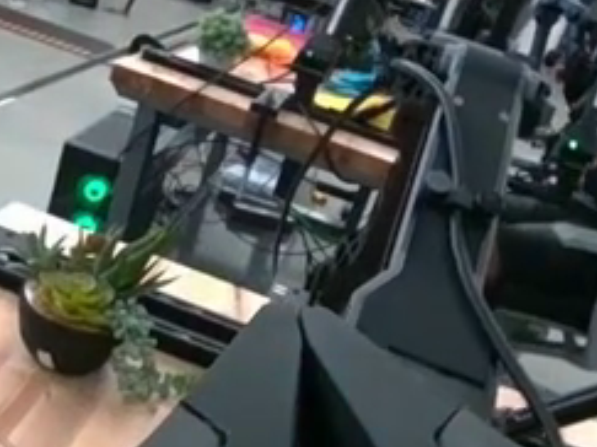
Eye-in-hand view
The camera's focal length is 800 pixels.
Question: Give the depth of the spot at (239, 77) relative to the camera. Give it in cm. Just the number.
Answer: 187.3

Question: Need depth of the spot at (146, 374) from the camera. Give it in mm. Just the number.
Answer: 685

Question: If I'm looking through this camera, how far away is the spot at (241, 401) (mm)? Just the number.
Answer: 75

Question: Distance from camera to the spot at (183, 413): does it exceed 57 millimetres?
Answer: yep

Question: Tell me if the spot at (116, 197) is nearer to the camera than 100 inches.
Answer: yep

